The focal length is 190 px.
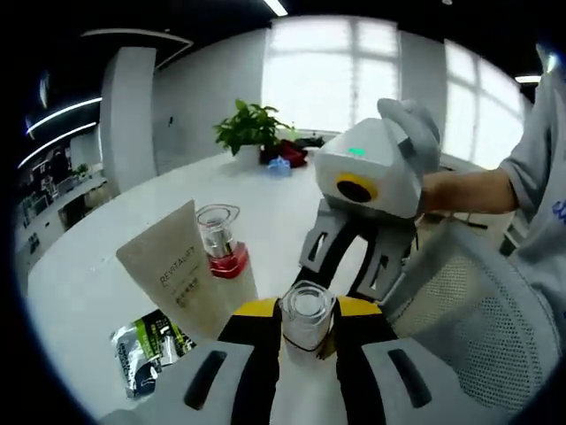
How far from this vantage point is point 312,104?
6.301 feet

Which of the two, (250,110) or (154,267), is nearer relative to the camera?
(154,267)

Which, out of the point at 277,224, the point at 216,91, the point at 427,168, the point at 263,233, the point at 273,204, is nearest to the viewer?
the point at 427,168

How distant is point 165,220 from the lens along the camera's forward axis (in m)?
0.081

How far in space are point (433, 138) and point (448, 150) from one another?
2470 millimetres

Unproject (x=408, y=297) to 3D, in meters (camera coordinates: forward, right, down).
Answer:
(0.216, 0.151, 0.112)

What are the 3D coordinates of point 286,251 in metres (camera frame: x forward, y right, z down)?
(0.356, -0.029, 0.064)

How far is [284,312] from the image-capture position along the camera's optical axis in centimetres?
10.3

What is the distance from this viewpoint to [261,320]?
8.2cm

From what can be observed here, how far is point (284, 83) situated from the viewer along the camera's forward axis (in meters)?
1.838

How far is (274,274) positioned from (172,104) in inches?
122.92

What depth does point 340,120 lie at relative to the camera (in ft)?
6.413

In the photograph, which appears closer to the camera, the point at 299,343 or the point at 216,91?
the point at 299,343

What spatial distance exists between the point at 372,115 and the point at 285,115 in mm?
1045

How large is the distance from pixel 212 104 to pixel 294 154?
198.5 cm

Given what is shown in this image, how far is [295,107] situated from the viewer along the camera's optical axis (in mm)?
1960

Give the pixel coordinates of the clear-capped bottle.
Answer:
(307, 317)

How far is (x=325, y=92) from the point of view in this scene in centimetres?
182.9
